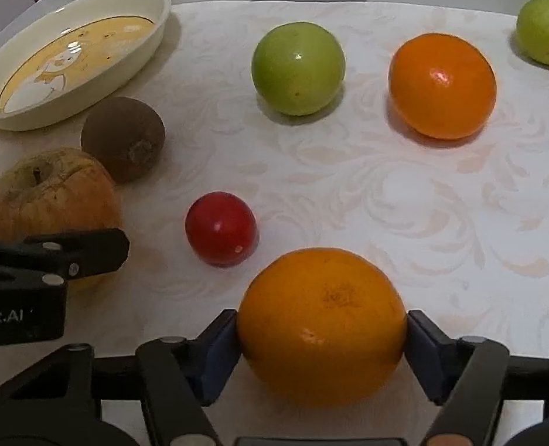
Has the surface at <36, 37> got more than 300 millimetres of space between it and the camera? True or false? True
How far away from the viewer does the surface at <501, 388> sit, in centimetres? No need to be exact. 7 centimetres
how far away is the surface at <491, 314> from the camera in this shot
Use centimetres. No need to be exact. 16 centimetres
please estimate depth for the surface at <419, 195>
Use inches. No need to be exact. 8 inches
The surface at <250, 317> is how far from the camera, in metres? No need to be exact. 0.13 metres
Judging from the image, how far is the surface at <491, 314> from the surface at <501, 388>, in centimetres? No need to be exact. 10 centimetres
